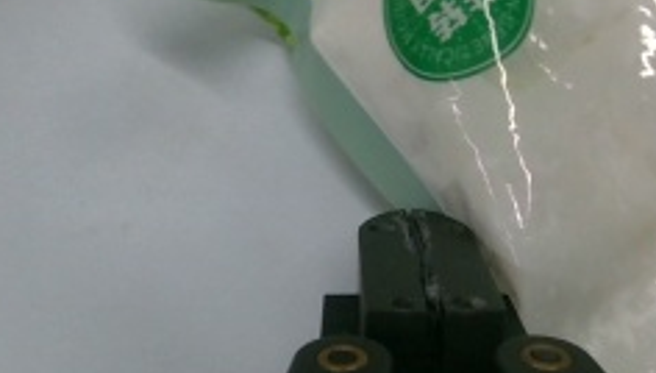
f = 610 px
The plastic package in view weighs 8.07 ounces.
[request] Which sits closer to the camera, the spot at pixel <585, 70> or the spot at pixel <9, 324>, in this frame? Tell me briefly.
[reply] That's the spot at pixel <585, 70>.
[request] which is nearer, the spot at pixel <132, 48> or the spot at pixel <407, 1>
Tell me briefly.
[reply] The spot at pixel <407, 1> is closest.
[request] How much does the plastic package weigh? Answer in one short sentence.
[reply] It weighs 8.07 ounces.
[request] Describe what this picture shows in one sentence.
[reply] A black gripper is at the edge of a shiny plastic package with a green label, on a pale surface.
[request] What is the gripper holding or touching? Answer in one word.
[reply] Bag
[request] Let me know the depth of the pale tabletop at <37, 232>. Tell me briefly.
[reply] Approximately 13.5 centimetres.
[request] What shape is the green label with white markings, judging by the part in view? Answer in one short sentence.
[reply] It has a rounded shape.
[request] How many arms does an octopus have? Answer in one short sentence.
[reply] An octopus has eight arms.
